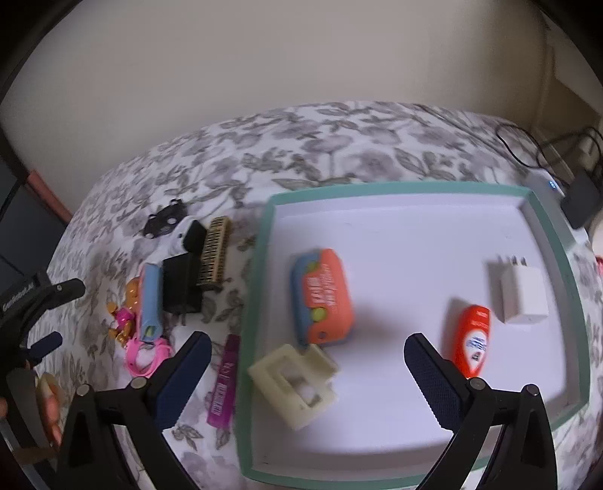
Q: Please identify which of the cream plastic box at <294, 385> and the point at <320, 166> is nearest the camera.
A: the cream plastic box at <294, 385>
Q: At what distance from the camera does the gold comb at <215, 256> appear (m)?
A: around 0.207m
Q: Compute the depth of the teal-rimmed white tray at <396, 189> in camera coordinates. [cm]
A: around 18.8cm
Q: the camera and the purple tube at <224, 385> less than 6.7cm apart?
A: no
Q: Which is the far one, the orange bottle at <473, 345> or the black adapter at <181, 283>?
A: the black adapter
